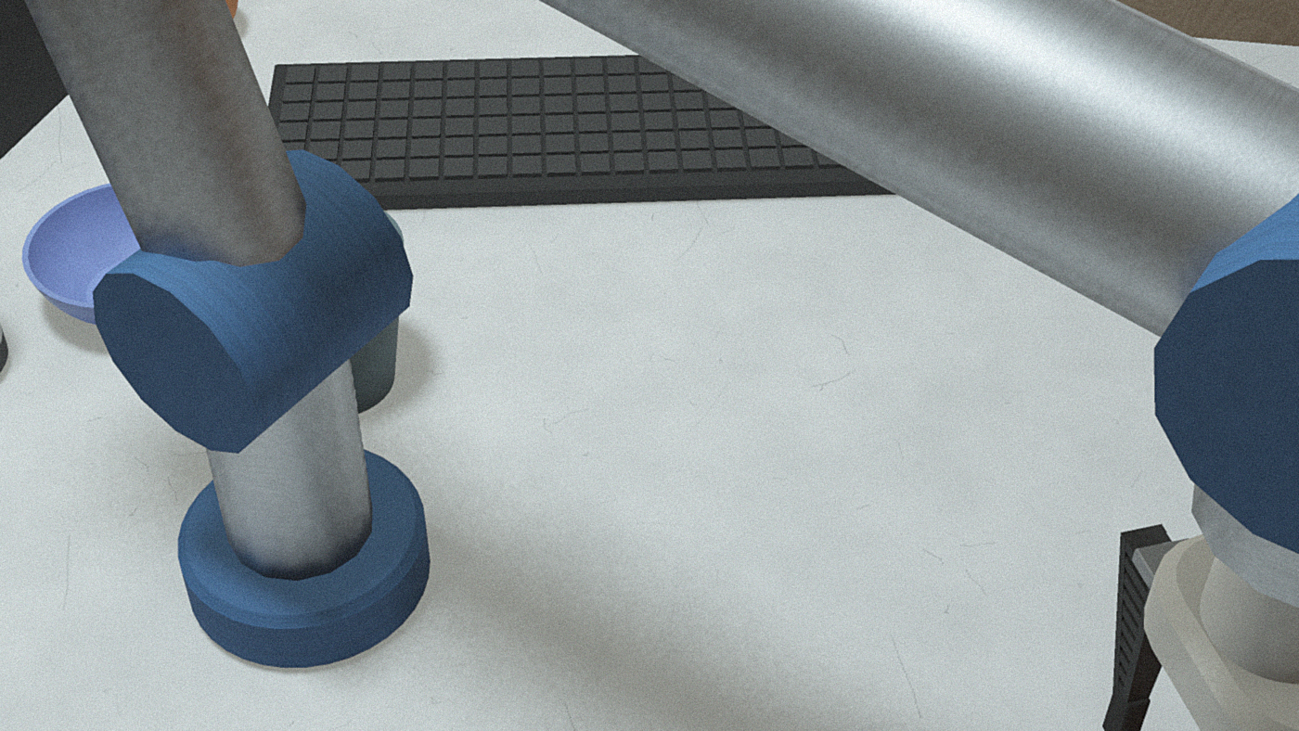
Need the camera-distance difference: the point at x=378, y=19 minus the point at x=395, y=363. 24.4 cm
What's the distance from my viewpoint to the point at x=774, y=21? 39.5 cm
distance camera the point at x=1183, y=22 127.2 cm
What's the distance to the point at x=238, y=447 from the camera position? 63.9 cm
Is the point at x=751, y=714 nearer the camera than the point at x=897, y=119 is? no
